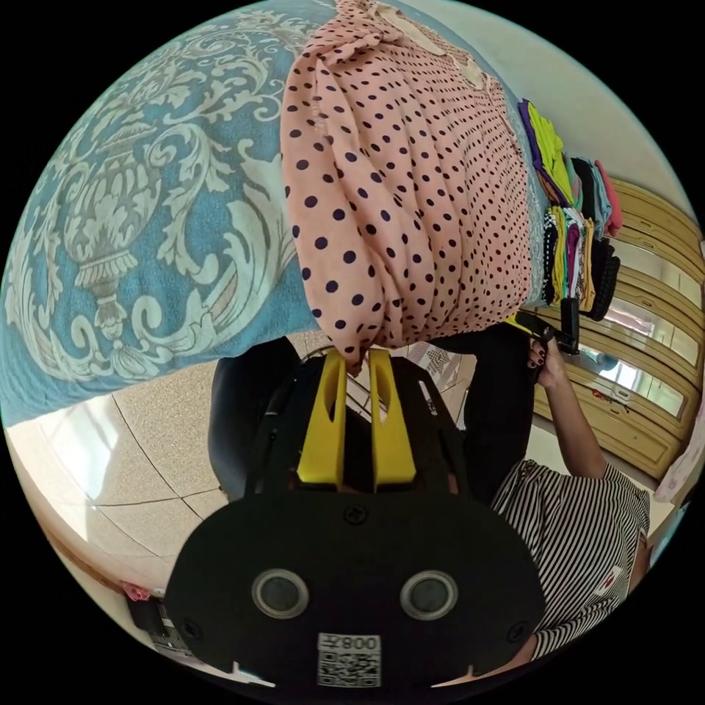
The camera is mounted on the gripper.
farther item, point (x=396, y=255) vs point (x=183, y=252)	point (x=396, y=255)
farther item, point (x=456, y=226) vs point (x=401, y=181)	point (x=456, y=226)
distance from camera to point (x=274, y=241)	11 cm
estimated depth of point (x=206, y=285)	9 cm
